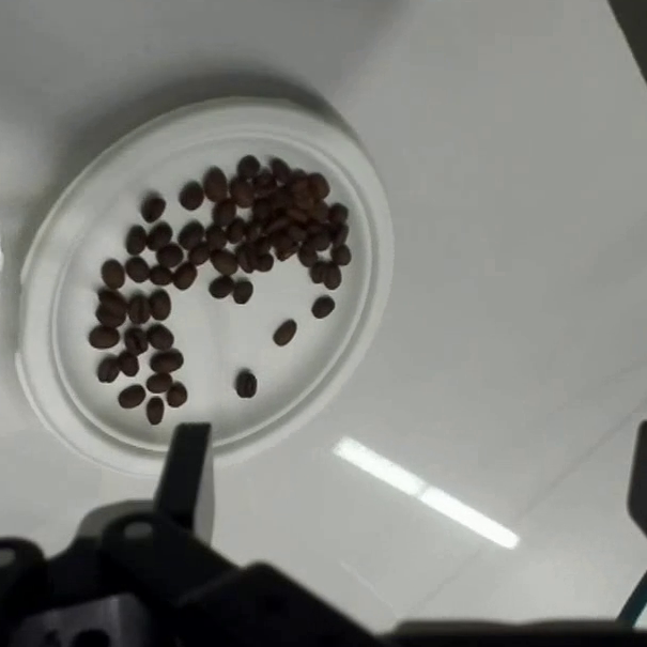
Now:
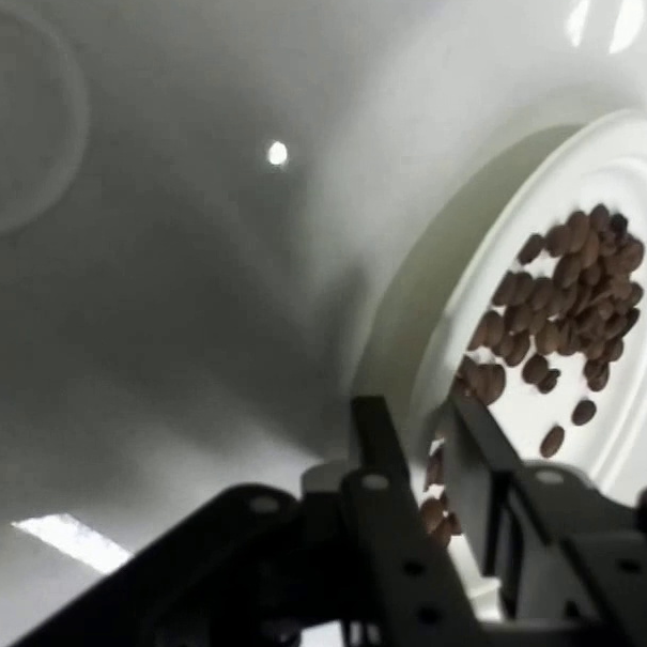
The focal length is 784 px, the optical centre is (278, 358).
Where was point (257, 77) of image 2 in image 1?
out of view
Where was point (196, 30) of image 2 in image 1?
out of view
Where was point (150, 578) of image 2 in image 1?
on the gripper
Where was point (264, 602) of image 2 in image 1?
on the gripper
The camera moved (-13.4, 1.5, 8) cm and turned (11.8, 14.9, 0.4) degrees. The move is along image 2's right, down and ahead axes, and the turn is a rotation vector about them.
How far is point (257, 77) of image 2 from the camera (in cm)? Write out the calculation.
Same point in image 1: out of view, so can't triangulate
Estimated depth ≈ 12.6 cm
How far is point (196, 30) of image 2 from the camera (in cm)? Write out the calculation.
Same point in image 1: out of view, so can't triangulate
Estimated depth ≈ 11.6 cm
